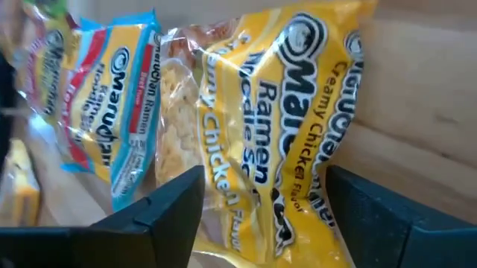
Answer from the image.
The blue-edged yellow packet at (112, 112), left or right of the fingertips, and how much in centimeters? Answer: Left 10.4 centimetres.
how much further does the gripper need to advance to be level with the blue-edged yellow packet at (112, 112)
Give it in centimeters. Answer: 7.2 centimetres.
